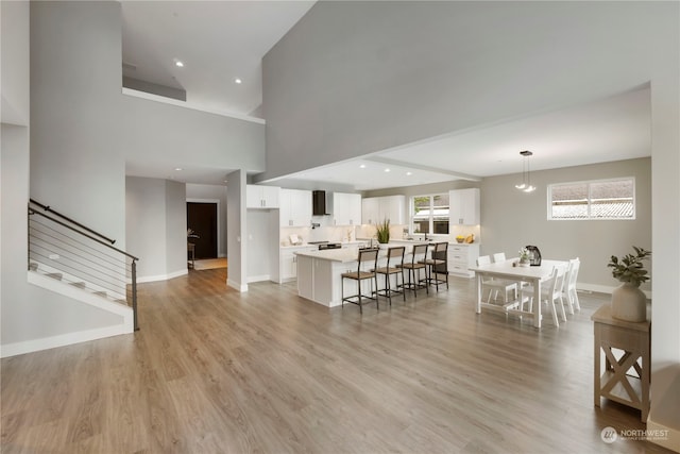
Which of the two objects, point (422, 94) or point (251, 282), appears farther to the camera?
point (251, 282)

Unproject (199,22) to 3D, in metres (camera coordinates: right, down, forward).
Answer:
(-2.62, -3.80, 5.57)

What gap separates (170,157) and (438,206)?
7178 millimetres

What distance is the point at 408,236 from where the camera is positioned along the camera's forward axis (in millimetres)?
9781

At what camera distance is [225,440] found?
2053mm

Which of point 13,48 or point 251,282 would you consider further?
point 251,282

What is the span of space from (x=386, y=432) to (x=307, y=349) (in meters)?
1.57

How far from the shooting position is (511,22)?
2.79m

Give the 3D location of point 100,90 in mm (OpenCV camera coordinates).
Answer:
(-3818, -2167, 4758)

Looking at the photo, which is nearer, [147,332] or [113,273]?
[147,332]

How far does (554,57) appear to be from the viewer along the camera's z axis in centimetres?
254

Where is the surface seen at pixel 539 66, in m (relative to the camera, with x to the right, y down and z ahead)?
(1.75, -1.41, 2.62)

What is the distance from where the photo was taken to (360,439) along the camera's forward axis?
205 centimetres

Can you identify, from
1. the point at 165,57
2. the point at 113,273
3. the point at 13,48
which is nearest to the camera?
the point at 13,48

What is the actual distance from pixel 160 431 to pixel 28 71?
453cm

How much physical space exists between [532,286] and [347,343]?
2915 millimetres

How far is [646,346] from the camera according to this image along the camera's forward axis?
222cm

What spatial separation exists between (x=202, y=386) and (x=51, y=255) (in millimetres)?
3356

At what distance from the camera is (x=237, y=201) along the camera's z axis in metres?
6.62

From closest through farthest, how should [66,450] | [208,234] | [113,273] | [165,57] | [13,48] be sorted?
1. [66,450]
2. [13,48]
3. [113,273]
4. [165,57]
5. [208,234]

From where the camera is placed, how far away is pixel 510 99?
2.79 m

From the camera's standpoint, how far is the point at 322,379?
285 centimetres

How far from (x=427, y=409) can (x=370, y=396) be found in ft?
1.57
